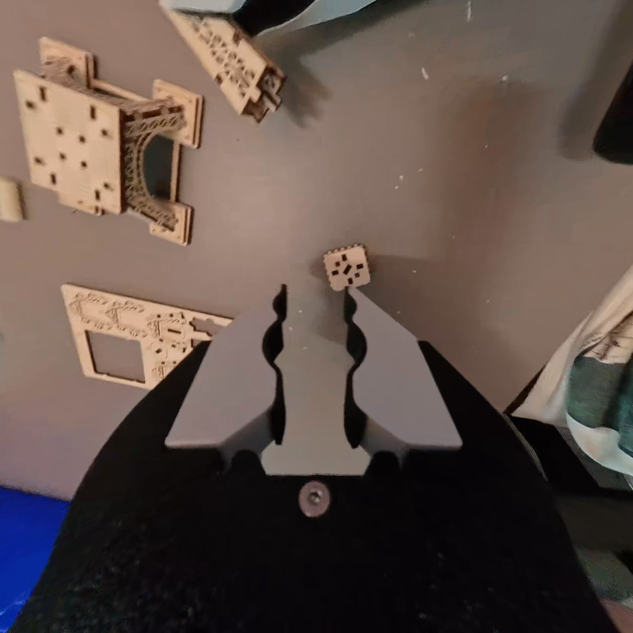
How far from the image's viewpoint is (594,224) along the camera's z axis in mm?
154

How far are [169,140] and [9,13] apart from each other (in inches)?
3.58

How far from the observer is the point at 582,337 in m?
0.220

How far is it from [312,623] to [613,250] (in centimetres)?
23.1

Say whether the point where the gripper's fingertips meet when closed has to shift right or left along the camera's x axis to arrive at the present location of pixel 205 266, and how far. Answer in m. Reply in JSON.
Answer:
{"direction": "left", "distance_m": 0.078}

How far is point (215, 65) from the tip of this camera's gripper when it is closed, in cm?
10.4

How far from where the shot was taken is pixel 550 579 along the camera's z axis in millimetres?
43

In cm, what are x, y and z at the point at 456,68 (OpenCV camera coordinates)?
(6.8, -12.2, 13.0)

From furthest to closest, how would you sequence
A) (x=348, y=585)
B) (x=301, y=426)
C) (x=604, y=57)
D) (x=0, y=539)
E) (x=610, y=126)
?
(x=0, y=539), (x=301, y=426), (x=604, y=57), (x=610, y=126), (x=348, y=585)

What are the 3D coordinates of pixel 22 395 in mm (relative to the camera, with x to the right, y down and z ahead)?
(-294, 79, 265)

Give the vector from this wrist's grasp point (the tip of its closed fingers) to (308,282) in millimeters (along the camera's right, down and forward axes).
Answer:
(-5, -10, 34)

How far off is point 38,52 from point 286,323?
203 millimetres

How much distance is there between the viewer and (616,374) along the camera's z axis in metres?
0.217

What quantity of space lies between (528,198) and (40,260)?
330mm

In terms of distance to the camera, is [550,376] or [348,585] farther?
[550,376]

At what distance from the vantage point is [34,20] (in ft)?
0.448

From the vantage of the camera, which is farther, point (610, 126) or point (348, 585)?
point (610, 126)

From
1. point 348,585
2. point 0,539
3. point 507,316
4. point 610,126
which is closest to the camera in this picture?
point 348,585

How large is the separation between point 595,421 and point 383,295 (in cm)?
24.3

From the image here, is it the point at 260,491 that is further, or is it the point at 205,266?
the point at 205,266

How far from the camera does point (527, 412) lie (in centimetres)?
29.5

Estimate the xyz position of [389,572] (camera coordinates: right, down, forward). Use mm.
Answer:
(11, 40, 41)

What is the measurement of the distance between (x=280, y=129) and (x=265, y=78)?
0.139 ft

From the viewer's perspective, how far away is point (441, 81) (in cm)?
13.3

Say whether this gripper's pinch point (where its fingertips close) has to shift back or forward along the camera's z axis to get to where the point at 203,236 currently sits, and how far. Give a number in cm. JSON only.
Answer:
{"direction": "forward", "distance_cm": 2.6}

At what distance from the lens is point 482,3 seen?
4.71 inches

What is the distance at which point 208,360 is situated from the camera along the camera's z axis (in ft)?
0.285
